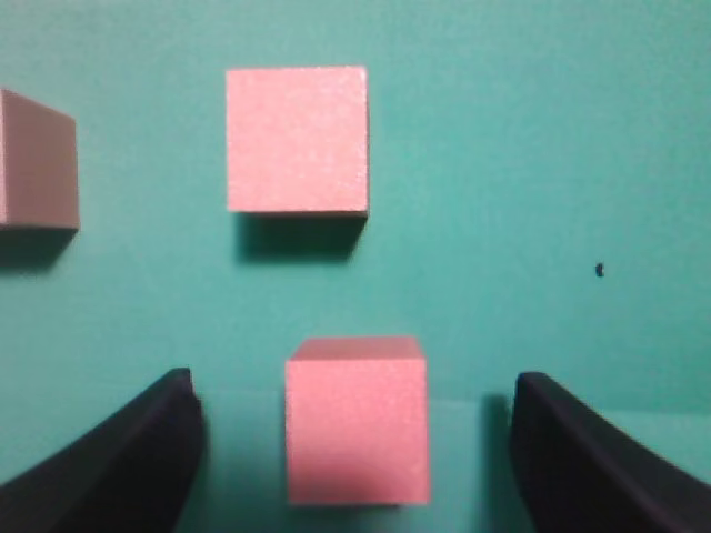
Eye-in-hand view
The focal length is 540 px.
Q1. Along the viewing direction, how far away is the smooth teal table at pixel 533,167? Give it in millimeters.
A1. 143 mm

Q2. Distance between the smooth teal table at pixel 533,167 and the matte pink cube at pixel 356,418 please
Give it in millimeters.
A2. 79 mm

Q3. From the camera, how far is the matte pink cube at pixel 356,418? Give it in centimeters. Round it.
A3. 12 cm

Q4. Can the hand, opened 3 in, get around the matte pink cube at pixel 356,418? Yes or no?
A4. yes

